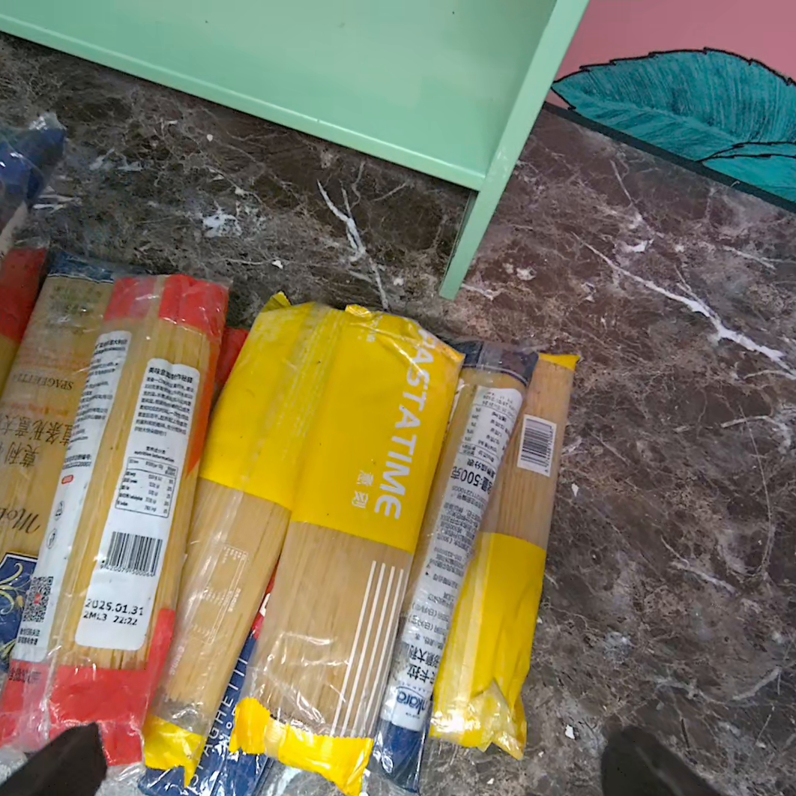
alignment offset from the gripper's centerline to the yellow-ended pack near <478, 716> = Right 3.1 inches / down 6.9 inches
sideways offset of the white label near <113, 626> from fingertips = Left 4.9 inches
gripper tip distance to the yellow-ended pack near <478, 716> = 9.4 inches
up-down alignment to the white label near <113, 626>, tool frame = Down 4.2 inches
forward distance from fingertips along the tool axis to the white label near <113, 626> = 5.8 inches
